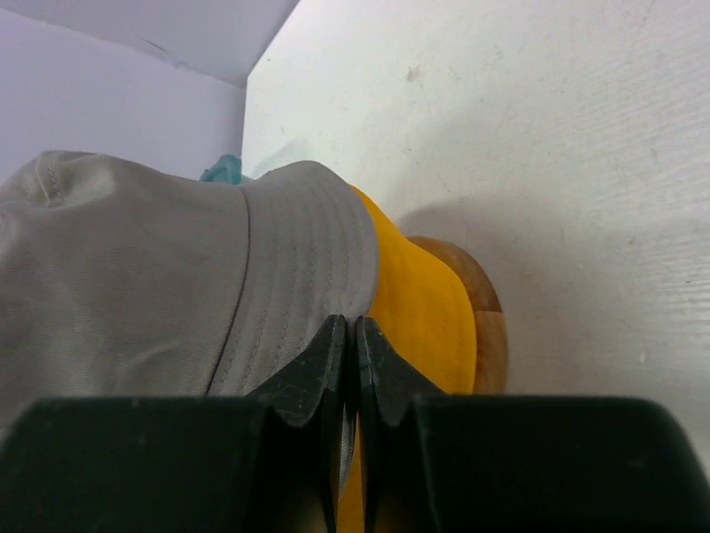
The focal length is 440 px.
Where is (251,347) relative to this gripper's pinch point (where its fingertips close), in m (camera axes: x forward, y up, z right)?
(0.005, -0.010, -0.033)

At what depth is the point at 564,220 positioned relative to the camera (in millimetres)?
228

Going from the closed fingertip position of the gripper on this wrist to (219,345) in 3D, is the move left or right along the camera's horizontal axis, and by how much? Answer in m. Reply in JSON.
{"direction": "left", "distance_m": 0.044}

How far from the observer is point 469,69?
0.305m

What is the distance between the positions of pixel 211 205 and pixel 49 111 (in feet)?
2.218

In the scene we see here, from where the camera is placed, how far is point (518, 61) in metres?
0.268

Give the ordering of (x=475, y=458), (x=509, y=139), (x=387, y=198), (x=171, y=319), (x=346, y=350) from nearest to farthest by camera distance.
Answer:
(x=475, y=458) → (x=346, y=350) → (x=171, y=319) → (x=509, y=139) → (x=387, y=198)

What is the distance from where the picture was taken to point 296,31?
62.0cm

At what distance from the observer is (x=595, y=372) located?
0.204 metres

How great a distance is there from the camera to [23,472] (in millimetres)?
30

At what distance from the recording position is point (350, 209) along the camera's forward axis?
0.614 ft

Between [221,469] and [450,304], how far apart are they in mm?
190

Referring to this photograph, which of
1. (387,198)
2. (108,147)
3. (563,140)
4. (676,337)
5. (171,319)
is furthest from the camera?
(108,147)

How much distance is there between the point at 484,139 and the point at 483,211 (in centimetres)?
4.9

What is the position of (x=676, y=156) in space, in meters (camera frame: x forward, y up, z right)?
(0.187, 0.047, 0.140)

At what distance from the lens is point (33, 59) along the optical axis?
669mm

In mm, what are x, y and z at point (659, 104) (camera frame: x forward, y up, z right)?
(195, 72, 139)

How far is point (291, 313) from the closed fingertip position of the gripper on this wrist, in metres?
0.023

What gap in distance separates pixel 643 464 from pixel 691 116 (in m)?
0.212

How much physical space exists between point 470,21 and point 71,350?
0.317 m

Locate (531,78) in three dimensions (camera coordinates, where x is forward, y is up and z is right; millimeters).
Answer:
(257, 111, 106)

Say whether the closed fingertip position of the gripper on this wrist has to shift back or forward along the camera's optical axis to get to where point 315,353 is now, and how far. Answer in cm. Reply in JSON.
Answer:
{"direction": "back", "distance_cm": 4.4}

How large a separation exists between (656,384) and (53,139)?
2.644 ft

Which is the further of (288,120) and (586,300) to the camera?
(288,120)

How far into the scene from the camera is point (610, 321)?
20.1 cm

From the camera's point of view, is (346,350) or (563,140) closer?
(346,350)

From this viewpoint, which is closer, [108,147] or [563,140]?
[563,140]
